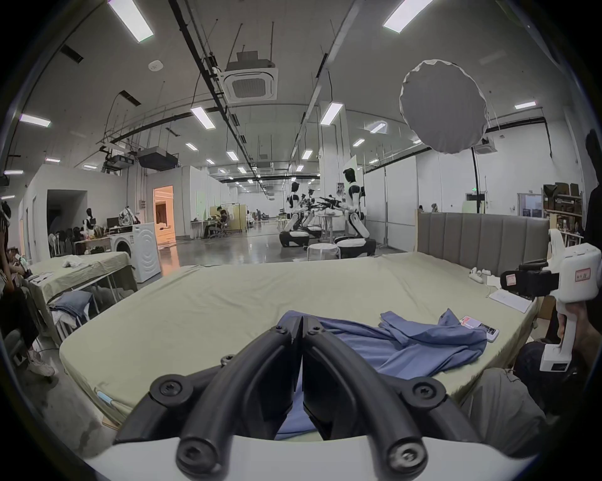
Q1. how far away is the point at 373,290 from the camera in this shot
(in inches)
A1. 28.4 in

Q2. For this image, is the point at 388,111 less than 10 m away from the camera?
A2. yes

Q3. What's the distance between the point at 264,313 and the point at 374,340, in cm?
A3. 36.7 cm

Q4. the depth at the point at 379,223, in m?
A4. 3.913 m

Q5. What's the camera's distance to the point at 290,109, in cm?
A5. 598.2 cm

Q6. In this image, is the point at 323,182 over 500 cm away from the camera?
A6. yes

